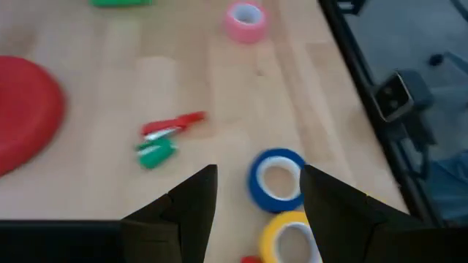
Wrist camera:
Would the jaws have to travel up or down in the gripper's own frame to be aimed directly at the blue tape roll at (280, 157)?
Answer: Down
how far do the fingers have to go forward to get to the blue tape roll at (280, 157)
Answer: 12.8 centimetres
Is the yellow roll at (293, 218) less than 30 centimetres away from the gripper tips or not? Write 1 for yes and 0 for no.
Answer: 1
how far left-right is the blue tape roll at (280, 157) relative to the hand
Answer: Right by 3.6 centimetres
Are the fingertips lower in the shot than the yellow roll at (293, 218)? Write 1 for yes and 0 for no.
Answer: 0
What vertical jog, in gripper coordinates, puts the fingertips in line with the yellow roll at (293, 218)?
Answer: Down by 9.3 centimetres
